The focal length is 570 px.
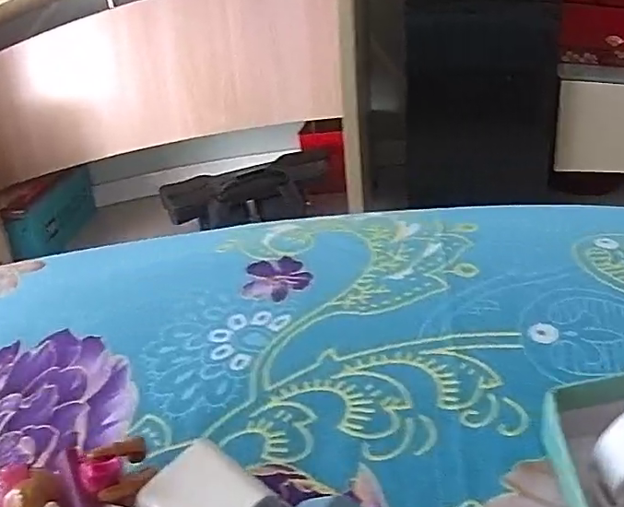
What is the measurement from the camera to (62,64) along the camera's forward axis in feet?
4.537

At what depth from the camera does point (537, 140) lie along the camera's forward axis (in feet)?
3.907

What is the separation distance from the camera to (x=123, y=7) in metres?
1.307

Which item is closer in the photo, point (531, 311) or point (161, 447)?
point (161, 447)

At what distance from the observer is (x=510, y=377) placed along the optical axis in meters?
0.248

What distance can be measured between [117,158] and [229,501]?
5.537 ft

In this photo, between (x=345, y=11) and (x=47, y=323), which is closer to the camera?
(x=47, y=323)

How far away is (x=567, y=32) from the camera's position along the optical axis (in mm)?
1247

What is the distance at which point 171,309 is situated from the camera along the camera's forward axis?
0.342m

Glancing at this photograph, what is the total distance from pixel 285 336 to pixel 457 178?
3.421 feet

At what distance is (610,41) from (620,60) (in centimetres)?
6.0

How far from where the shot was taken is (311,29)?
1307mm

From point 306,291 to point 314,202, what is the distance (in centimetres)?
107.6

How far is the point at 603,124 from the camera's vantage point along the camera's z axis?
3.842 ft

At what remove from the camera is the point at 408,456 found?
0.725 feet

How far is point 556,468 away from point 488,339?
0.086m

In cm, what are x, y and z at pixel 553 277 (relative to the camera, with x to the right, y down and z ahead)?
(13.8, 1.0, 30.5)

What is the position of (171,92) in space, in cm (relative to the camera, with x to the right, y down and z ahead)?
(-37.7, -42.5, 141.2)

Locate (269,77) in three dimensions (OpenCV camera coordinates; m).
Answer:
(-0.124, -0.440, 1.377)

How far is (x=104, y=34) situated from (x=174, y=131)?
34.0 cm

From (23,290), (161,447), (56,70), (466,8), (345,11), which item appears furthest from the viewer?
(56,70)

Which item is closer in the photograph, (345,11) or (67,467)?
(67,467)

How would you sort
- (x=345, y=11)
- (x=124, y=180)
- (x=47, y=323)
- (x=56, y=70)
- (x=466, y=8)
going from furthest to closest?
(x=124, y=180)
(x=56, y=70)
(x=466, y=8)
(x=345, y=11)
(x=47, y=323)
